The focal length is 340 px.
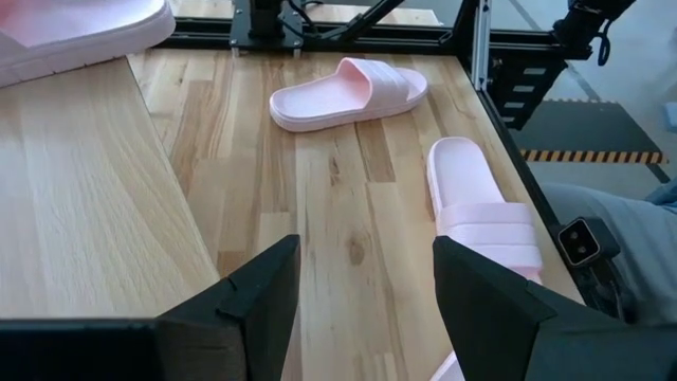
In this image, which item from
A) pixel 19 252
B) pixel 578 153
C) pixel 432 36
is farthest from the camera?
pixel 578 153

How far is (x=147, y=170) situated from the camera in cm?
25.5

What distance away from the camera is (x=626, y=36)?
2748mm

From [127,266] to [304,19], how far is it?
55.9 centimetres

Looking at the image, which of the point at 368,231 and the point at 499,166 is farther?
the point at 499,166

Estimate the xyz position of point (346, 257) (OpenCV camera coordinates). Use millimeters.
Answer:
(6, 73, 389)

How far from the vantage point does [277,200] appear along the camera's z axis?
0.428 meters

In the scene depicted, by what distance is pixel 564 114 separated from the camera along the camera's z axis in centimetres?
198.1

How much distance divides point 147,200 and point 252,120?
0.293 metres

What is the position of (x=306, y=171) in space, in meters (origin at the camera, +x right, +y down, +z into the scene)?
(-0.046, -0.029, 0.459)

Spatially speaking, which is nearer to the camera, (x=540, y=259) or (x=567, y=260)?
(x=540, y=259)

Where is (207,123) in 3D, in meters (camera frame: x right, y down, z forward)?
(-0.194, -0.102, 0.498)

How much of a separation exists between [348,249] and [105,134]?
0.847ft

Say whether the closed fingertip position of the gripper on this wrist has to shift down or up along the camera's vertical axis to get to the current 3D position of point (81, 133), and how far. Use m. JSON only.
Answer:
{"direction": "up", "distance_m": 0.067}

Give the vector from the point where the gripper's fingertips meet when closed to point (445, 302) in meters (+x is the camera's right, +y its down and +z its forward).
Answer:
(0.018, 0.010, -0.017)

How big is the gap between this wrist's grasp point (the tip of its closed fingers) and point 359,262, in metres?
0.283

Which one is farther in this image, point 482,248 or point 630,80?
point 630,80

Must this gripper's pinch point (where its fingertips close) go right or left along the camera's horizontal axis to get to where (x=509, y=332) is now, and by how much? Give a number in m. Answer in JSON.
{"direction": "right", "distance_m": 0.021}

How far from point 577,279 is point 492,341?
41.3 centimetres

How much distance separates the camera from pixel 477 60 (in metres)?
0.609

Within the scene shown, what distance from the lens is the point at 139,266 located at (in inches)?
8.27

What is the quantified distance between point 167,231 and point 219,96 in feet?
1.187

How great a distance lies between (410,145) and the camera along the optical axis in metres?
0.506

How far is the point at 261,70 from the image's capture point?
1.918 feet

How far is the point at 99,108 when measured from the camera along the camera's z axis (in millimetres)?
290

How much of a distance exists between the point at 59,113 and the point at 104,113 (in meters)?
0.035

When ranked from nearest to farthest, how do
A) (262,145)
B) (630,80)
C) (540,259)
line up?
(540,259) → (262,145) → (630,80)
